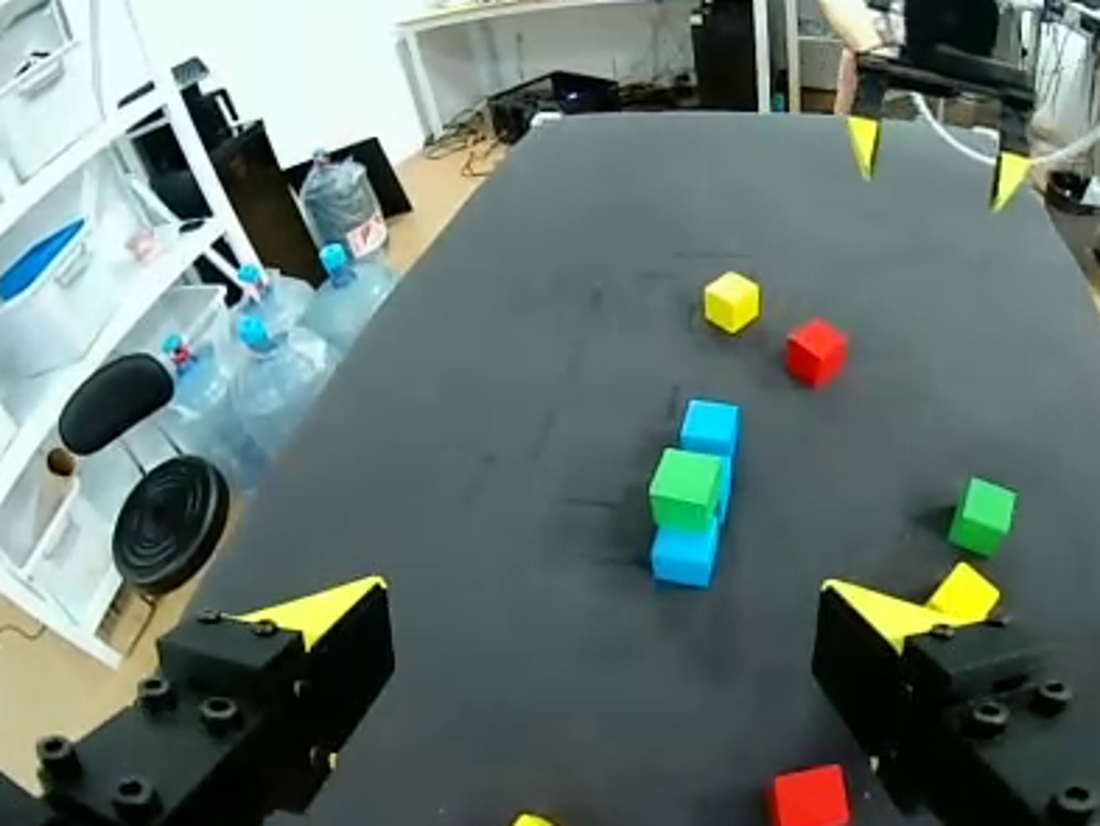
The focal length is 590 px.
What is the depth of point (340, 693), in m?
0.08
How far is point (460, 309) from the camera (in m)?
0.53
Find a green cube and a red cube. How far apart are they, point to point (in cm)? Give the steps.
Green cube: pixel (689, 480), depth ≈ 29.1 cm
Red cube: pixel (807, 796), depth ≈ 19.4 cm
Gap across the image ≈ 13.5 cm
Depth gap = 29.1 − 19.4 = 9.7 cm
Distance = √(gap across the image² + depth gap²) = √(13.5² + 9.7²) = 16.6 cm
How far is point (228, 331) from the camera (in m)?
1.27
